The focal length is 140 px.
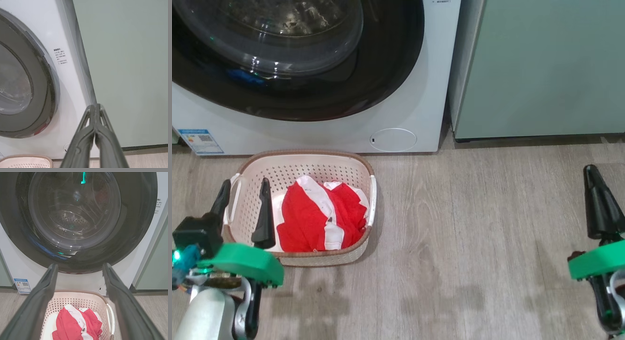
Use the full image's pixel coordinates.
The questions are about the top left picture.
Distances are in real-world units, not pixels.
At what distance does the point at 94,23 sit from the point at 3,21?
0.24 meters

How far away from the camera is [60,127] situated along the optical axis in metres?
0.56

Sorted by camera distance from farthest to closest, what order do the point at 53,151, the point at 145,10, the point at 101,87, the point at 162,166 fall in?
the point at 53,151
the point at 162,166
the point at 101,87
the point at 145,10

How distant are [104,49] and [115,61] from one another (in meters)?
0.05

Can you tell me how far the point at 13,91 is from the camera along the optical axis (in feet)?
1.82

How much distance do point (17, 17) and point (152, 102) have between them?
49.7 centimetres

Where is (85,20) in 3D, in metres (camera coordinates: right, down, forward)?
(0.004, -0.172, 0.370)

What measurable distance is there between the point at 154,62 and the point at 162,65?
1.09 inches

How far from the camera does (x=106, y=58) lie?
16.15 inches

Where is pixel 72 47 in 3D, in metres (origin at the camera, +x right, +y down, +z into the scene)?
(-0.034, -0.108, 0.412)

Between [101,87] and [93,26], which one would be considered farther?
[101,87]

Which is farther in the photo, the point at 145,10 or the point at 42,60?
the point at 42,60

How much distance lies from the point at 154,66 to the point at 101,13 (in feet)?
0.71

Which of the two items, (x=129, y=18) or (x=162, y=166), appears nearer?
(x=129, y=18)

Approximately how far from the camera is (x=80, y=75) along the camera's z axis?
0.45 m

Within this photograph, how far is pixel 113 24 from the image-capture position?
36.5 centimetres

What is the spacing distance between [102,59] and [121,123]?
26.9cm

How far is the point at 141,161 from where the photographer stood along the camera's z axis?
58.2 cm

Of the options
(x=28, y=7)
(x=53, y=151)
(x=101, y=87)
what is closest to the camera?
(x=28, y=7)

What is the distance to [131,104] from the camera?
0.47m

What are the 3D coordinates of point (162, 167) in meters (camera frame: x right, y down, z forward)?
(0.330, 0.354, 0.533)

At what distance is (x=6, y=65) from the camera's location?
496mm

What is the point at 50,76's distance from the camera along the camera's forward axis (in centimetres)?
41.2
